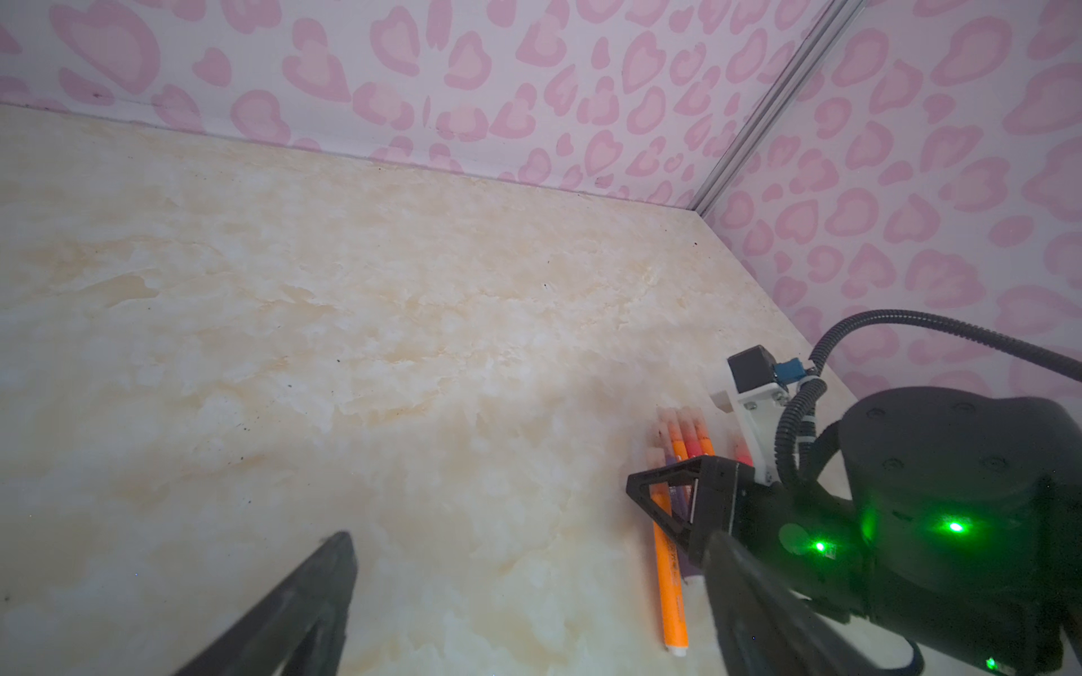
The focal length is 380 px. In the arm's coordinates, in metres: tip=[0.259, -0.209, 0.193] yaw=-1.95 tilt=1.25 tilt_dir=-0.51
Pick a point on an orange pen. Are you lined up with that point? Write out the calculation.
Orange pen: pixel (674, 625)
Where the gripper would land if lowered vertically: (409, 651)
Error right in the picture ≈ 0.179 m
Error up in the picture ≈ 0.016 m
Picture right, in the arm's axes = (cos(yaw), sin(yaw)) = (cos(-1.95), sin(-1.95)) = (-0.370, -0.929)
Picture up, in the arm's axes = (-sin(yaw), cos(yaw)) = (0.929, -0.370)
Move = error right × picture right + error up × picture up = 0.179 × (-0.370, -0.929) + 0.016 × (0.929, -0.370) = (-0.051, -0.172) m
Target = tip + move = (0.259, -0.209) + (-0.051, -0.172) = (0.208, -0.381) m
Distance to move = √((-0.051)² + (-0.172)²) = 0.179 m
Lined up (within 0.02 m)? 0.179 ≥ 0.02, so no
